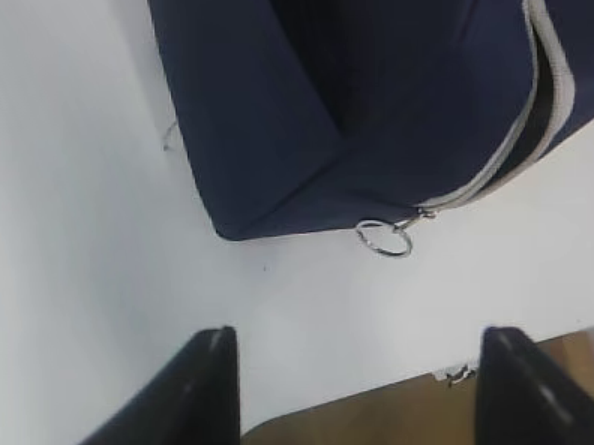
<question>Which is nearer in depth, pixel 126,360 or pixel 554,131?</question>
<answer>Pixel 554,131</answer>
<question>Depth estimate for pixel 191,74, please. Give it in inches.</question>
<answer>14.3 inches</answer>
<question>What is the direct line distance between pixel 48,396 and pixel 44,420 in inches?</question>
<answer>0.4 inches</answer>
